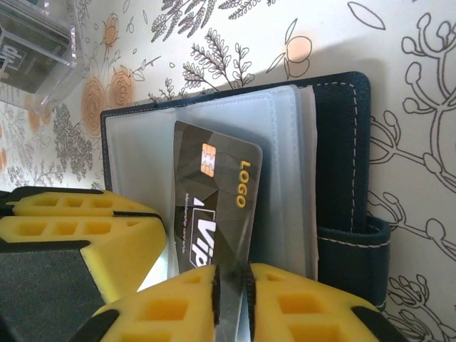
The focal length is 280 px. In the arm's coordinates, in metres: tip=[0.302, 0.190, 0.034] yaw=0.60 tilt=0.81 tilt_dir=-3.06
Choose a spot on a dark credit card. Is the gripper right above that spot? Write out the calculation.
Dark credit card: at (214, 192)
Where the gripper would land: (234, 276)
Gap right in the image ≈ -0.009 m
Gap up in the image ≈ 0.028 m
Image right, in the arm's axes = (cos(yaw), sin(yaw)) = (cos(0.60), sin(0.60)) = (0.825, 0.565)
Image up, in the arm's axes = (-sin(yaw), cos(yaw)) = (-0.565, 0.825)
Move = gap right × image right + gap up × image up = -0.009 × (0.825, 0.565) + 0.028 × (-0.565, 0.825) = (-0.023, 0.018) m
New position = tip + move = (0.302, 0.190) + (-0.023, 0.018) = (0.279, 0.208) m
Distance to move = √((-0.023)² + 0.018²) = 0.029 m
Lined up (within 0.02 m)? 0.029 ≥ 0.02, so no
